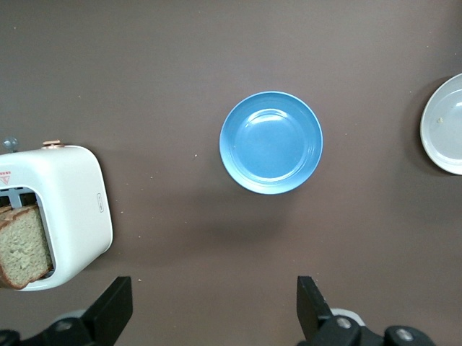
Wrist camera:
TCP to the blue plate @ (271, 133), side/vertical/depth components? You'd move 8.5 cm right, 11.1 cm up and 40.0 cm forward.
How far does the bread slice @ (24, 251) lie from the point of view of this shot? Maybe 40.6 cm.
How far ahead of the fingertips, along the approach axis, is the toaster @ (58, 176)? Roughly 27.7 cm ahead of the tips.
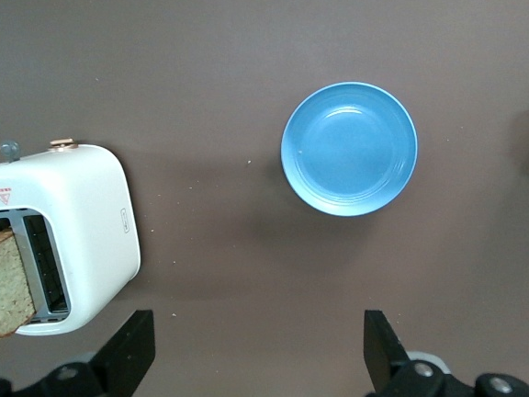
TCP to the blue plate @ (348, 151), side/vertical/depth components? You'd move 10.8 cm right, 7.6 cm up and 38.3 cm forward.
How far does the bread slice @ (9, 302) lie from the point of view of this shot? Maybe 40.5 cm.
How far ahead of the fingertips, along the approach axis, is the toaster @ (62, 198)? Roughly 24.9 cm ahead of the tips.
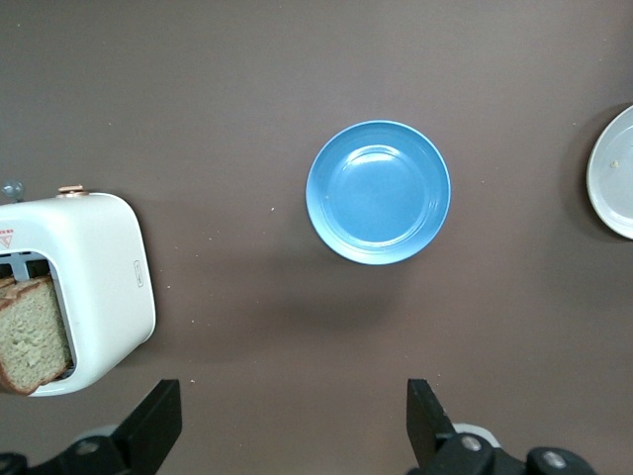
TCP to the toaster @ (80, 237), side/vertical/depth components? You'd move 25.8 cm left, 4.4 cm up and 26.6 cm forward.
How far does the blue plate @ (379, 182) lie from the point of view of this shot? Maybe 54.2 cm.
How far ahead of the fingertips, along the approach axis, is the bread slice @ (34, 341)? Roughly 22.8 cm ahead of the tips.
